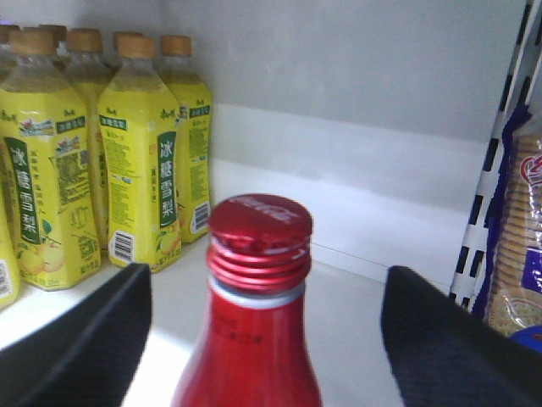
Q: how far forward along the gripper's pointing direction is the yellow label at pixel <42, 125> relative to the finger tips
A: That'd be 21.6 centimetres.
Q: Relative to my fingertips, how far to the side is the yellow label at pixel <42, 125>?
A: Roughly 17.0 centimetres to the left for the yellow label at pixel <42, 125>.
